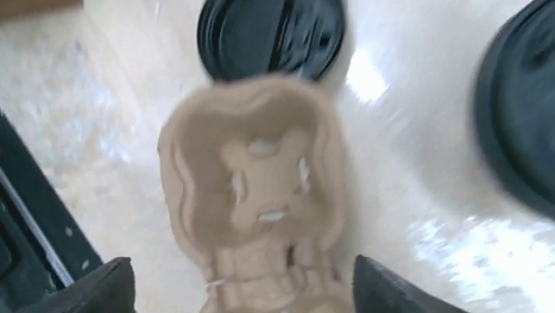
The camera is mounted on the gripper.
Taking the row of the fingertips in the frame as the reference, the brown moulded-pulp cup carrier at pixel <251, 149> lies above it.
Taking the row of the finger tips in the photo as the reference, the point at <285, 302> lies below it.
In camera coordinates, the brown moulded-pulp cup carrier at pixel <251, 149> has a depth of 29.4 centimetres.
